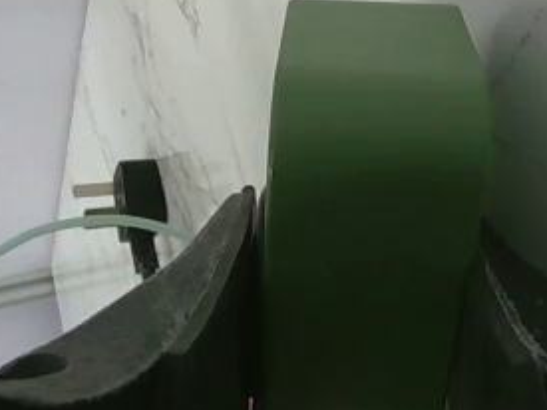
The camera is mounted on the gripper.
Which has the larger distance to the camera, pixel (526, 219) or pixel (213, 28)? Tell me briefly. Looks like pixel (213, 28).
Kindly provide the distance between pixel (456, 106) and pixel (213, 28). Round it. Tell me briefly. roughly 18 centimetres
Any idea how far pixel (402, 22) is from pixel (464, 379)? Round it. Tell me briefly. Close to 5 centimetres.
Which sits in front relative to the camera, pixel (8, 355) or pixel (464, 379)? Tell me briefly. Pixel (464, 379), I think.
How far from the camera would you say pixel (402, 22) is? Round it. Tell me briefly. Roughly 12 centimetres.
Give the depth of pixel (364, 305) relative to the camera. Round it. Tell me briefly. Its depth is about 11 centimetres.
